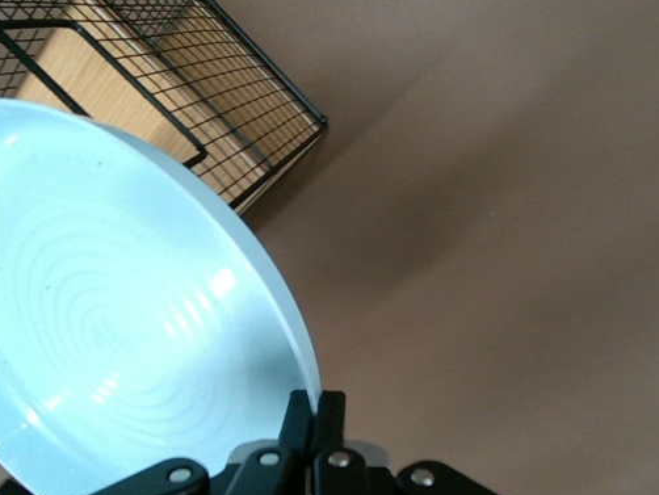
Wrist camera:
How far from the camera would you say the plate seen at column 101, row 317 is, in mm? Roughly is fine. 190 millimeters
need distance pixel column 129, row 300 to the plate seen at column 101, row 317
(in mm) Roughly is fine. 17 millimeters
Kindly provide the distance between pixel column 435, row 269 and pixel column 55, row 482. (in mm) Roughly is fine. 362 millimeters
